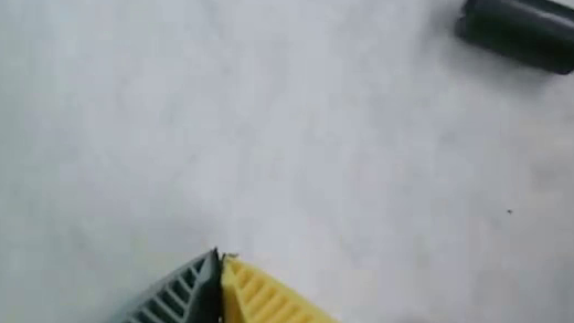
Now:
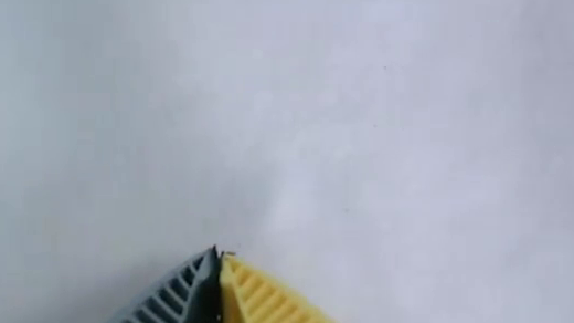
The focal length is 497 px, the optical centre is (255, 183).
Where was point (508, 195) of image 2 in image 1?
[227, 200]
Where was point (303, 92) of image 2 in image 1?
[18, 156]
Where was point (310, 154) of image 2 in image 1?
[40, 214]
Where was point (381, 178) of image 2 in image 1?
[112, 217]
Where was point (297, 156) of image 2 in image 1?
[27, 220]
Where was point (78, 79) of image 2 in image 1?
out of view
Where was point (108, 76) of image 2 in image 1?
out of view
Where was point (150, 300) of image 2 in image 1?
on the gripper
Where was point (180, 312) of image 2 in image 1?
on the gripper
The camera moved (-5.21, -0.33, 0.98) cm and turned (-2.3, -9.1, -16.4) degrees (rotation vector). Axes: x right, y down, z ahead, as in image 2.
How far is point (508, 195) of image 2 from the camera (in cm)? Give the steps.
In image 1: (227, 200)
Lens distortion: small
With the camera's turn undone = (227, 200) rotated by (2.3, 9.1, 16.4) degrees = (304, 183)
Shift in x = 304 − 508 = -204 px
Pixels from centre = 304 − 255 = 49 px
Depth = (focal length × move right − pixels from centre × move ahead) ÷ shift = (497 × (-5.21) − 49 × 0.98) ÷ (-204) = (-2589.37 − 48.02) ÷ (-204) = -2637.39 ÷ (-204) = 12.9 cm
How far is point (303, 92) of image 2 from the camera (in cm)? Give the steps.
In image 1: (18, 156)
Lens distortion: small
With the camera's turn undone = (18, 156) rotated by (2.3, 9.1, 16.4) degrees = (126, 87)
Shift in x = 126 − 303 = -177 px
Pixels from centre = 126 − 255 = -129 px
Depth = (focal length × move right − pixels from centre × move ahead) ÷ shift = (497 × (-5.21) − (-129) × 0.98) ÷ (-177) = (-2589.37 − (-126.42)) ÷ (-177) = -2462.95 ÷ (-177) = 13.9 cm
